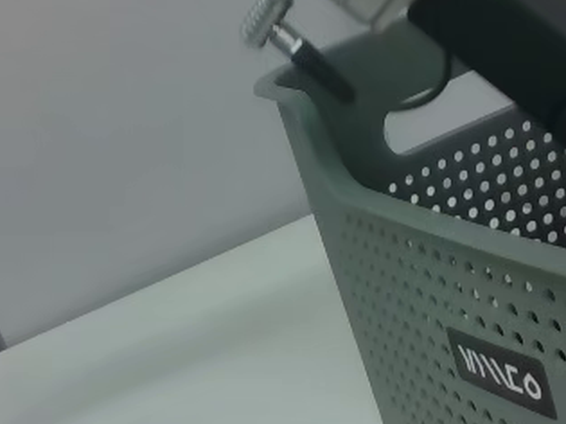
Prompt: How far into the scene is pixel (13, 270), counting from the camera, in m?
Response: 0.865m

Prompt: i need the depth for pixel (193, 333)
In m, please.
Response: 0.757m

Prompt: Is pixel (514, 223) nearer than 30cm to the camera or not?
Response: No

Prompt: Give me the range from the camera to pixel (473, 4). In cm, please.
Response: 40.4cm

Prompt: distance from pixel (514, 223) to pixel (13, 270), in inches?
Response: 17.6in

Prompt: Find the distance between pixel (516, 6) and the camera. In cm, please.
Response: 39.9cm

